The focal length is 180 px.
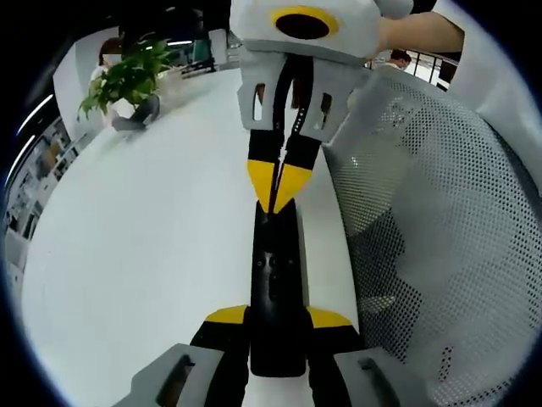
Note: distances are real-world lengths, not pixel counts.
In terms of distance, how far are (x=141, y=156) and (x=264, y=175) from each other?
31.2 centimetres

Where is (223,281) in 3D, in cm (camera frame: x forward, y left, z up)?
(14.1, 4.8, -5.4)

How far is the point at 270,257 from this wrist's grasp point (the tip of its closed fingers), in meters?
0.022

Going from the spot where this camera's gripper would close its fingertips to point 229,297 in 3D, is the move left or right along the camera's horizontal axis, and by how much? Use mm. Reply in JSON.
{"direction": "left", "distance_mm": 39}

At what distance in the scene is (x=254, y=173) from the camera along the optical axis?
0.129 metres

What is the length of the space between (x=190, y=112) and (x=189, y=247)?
40.8 centimetres

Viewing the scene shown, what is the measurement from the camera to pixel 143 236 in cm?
16.3

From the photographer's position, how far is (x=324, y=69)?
8.1 centimetres

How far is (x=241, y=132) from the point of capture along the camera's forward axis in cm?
28.1

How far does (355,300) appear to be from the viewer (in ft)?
0.421

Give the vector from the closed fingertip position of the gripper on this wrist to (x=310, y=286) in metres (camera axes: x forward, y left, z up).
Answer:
(0.013, -0.027, -0.006)

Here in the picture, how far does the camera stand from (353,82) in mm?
84

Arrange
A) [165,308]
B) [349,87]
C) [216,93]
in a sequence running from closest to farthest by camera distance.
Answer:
[349,87] → [165,308] → [216,93]

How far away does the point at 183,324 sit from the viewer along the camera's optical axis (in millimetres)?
115

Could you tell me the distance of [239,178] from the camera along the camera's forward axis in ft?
0.694

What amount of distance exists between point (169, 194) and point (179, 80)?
0.471 m

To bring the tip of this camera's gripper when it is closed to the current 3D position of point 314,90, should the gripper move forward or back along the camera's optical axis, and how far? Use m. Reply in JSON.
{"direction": "back", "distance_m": 0.033}

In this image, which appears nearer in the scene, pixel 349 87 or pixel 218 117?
pixel 349 87

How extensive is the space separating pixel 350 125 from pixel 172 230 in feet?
0.795

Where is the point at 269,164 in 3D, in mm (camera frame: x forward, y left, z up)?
(124, 7, 38)

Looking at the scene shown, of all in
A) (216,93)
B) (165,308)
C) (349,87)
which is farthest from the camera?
(216,93)

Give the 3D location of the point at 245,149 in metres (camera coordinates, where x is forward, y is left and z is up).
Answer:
(0.248, 0.052, 0.100)

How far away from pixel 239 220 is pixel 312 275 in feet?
0.291

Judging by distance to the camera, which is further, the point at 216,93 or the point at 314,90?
the point at 216,93

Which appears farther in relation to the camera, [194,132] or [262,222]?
[194,132]

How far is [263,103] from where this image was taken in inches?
3.99

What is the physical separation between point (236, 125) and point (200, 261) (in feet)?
0.855
